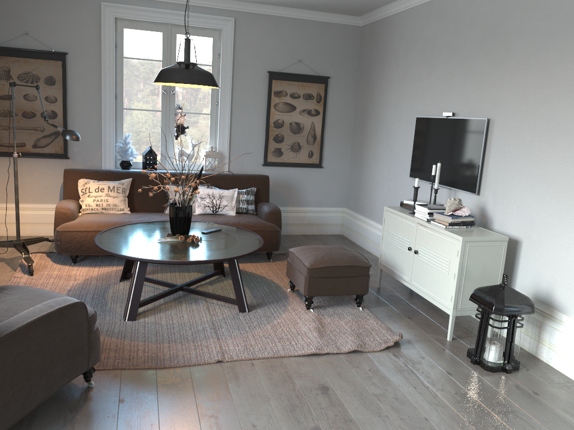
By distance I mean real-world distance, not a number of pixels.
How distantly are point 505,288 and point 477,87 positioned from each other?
1.76m

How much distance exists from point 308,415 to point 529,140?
2.41 meters

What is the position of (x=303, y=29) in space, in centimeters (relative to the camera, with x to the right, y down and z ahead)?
(20, -219, 597)

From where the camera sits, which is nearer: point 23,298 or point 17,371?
point 17,371

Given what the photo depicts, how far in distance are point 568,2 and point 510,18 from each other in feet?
1.71

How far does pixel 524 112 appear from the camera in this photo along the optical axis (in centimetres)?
353

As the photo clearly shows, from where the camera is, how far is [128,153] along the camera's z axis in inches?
220

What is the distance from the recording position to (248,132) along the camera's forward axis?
238 inches

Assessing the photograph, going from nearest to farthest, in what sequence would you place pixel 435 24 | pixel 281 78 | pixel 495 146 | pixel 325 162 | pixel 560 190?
pixel 560 190
pixel 495 146
pixel 435 24
pixel 281 78
pixel 325 162

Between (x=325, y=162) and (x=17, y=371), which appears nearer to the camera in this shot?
(x=17, y=371)

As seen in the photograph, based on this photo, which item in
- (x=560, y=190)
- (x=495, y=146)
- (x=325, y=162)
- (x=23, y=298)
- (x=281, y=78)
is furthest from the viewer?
(x=325, y=162)

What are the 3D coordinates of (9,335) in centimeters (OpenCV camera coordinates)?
(-116, 52, 208)

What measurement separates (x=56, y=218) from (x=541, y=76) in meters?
4.12

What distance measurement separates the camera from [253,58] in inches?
231

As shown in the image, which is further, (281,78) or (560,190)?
(281,78)

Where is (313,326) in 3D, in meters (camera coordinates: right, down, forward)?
(0.18, 0.81, 3.52)

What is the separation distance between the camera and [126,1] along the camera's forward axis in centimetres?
539

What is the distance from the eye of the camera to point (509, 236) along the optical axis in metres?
3.67

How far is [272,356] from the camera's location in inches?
122

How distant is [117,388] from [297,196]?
4029mm

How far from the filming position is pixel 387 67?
5.51 metres

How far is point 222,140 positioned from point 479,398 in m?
4.13

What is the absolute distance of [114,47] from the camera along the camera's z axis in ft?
17.8
